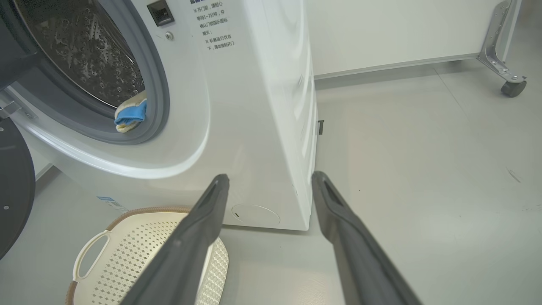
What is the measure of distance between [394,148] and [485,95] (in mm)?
353

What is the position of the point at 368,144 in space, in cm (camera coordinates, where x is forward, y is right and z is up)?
(57.2, 27.7, 2.0)

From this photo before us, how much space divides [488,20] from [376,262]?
0.868 meters

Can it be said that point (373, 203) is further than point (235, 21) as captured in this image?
Yes

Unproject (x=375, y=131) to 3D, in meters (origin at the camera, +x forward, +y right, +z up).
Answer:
(0.595, 0.309, 0.058)

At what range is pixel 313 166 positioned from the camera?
51.7 centimetres

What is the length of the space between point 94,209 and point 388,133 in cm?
94.5

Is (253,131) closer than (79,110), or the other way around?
(253,131)

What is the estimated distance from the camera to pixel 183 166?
0.351 m

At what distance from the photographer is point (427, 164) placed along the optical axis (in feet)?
1.586

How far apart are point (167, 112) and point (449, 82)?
84.4 centimetres

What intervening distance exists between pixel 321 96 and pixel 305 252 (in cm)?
56.7

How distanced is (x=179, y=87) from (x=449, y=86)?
2.647 ft

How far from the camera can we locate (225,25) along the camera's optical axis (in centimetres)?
17.5

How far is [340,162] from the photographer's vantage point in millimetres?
556

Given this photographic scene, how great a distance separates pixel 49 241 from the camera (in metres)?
0.613

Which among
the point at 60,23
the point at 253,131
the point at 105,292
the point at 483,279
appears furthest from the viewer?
the point at 105,292

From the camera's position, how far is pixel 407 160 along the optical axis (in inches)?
19.86

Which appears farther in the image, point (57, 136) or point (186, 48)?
point (57, 136)

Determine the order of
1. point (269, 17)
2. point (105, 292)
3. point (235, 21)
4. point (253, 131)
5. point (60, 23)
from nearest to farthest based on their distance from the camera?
point (235, 21)
point (269, 17)
point (253, 131)
point (60, 23)
point (105, 292)

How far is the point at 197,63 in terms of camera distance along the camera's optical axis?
21.4 centimetres

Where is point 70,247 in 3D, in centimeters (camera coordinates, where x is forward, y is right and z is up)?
(57.6, -58.1, -27.9)

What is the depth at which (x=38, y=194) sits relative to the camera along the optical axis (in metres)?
0.822
